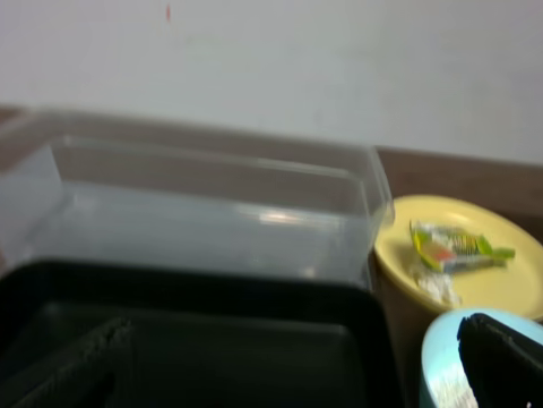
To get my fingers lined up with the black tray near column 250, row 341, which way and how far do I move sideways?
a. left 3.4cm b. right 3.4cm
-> a. left 3.4cm
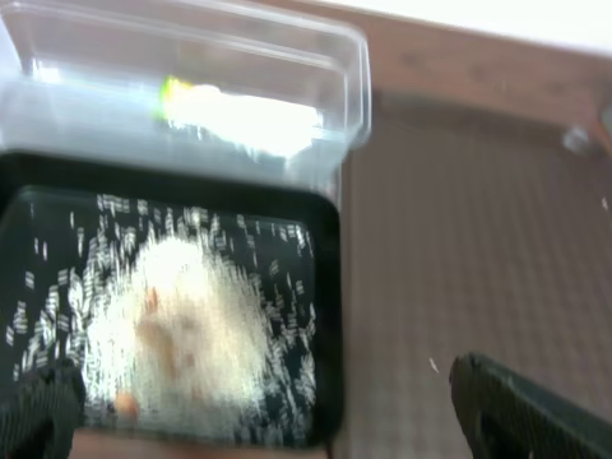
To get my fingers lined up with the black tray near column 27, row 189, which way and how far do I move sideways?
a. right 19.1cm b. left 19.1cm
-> b. left 19.1cm
